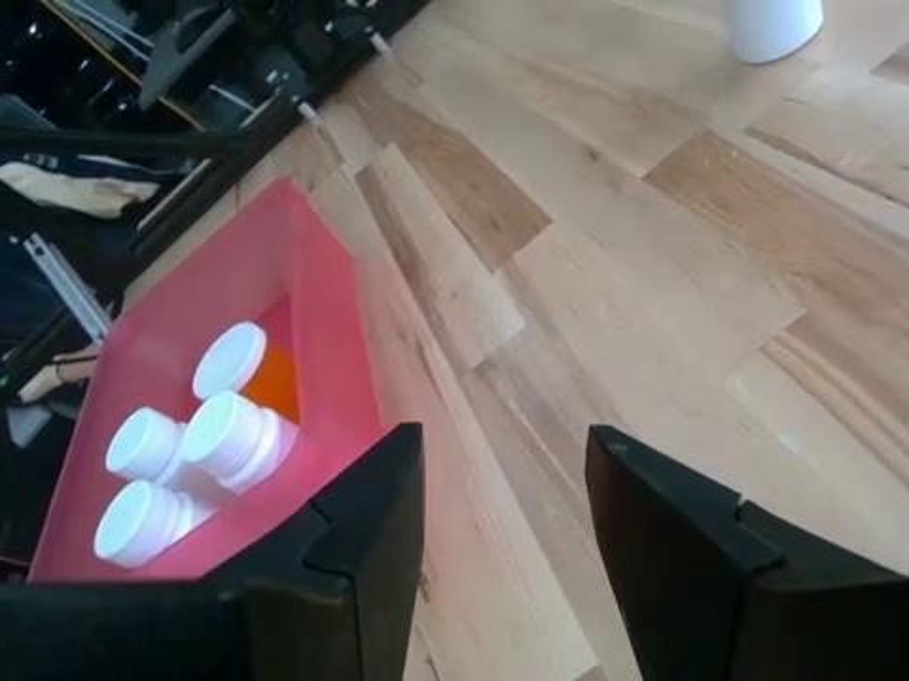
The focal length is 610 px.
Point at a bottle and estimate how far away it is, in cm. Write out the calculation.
Position in the image: (241, 436)
Opposite edges: (214, 475), (259, 408)
Apparent size = √((259 - 214)² + (475 - 408)²) = 81 px
Physical size ≈ 3.5 cm
Depth = focal length · physical size / apparent size = 610 · 3.5 / 81 = 26.4 cm
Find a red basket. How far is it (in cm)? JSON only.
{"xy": [266, 275], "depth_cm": 45.4}
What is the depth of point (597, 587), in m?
0.208
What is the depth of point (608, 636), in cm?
19.6
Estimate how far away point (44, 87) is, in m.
3.088
